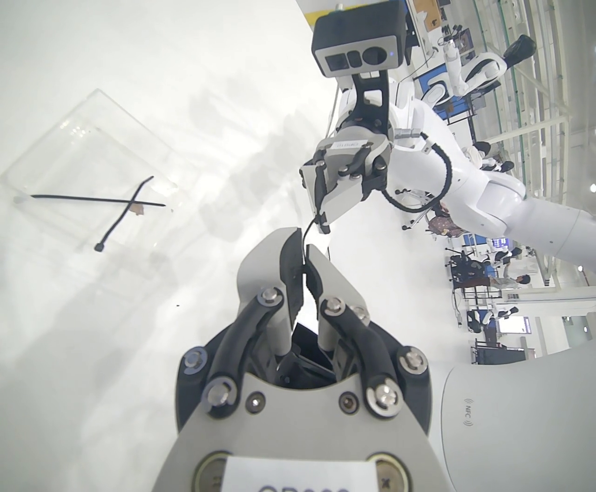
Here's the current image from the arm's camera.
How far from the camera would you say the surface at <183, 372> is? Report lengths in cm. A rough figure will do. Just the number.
7
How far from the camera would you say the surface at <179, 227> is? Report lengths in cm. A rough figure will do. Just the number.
22
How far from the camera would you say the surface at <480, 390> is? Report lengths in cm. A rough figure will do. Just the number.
32
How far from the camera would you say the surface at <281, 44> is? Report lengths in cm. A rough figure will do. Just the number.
39
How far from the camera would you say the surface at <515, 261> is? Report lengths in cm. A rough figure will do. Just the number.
420
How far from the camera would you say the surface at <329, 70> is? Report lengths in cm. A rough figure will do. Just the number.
18
